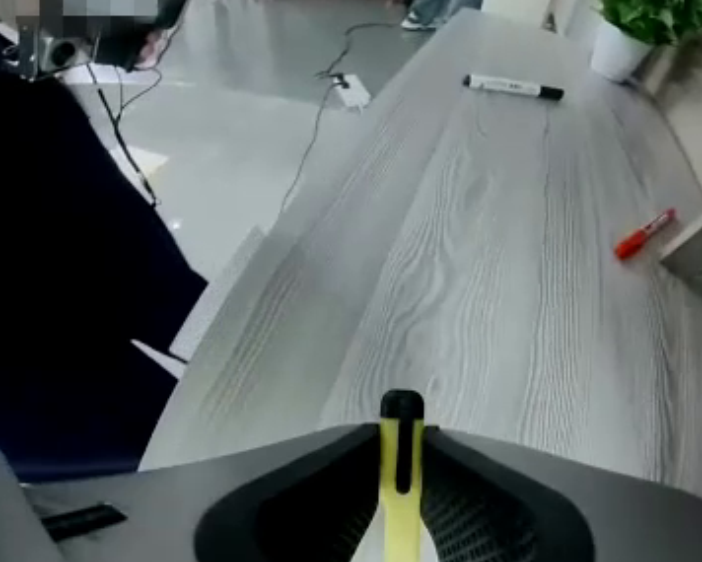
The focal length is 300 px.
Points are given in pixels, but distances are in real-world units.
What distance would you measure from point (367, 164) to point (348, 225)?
72 millimetres

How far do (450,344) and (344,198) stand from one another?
0.141 m

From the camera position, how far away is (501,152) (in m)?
0.258

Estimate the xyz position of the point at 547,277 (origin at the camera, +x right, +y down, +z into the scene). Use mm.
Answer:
(144, -3, 189)

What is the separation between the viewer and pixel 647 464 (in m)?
0.117

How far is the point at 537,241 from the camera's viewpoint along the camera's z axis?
20.5cm

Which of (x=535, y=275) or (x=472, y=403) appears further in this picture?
(x=535, y=275)

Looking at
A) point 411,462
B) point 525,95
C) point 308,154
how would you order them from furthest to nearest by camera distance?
point 308,154, point 525,95, point 411,462

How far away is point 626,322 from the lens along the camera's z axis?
0.165 metres

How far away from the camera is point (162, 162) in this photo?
126.9cm

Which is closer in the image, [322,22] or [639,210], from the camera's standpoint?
[639,210]

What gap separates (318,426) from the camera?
158 millimetres

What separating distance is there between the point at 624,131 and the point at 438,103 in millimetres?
280

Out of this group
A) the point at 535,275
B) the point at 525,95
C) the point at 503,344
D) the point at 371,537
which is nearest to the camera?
the point at 371,537

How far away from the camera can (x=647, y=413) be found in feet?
0.435

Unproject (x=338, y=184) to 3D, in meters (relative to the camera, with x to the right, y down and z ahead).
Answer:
(-0.012, -0.081, 0.246)

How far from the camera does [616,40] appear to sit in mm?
303

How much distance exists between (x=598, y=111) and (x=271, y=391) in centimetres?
52.8

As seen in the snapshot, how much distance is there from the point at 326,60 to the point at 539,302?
1739 mm

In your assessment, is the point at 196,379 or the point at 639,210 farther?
the point at 639,210

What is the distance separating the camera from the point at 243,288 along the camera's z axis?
0.205m

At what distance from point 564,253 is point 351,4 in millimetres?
2826

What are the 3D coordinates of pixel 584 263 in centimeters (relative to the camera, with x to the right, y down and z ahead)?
(18.5, -1.4, 19.2)
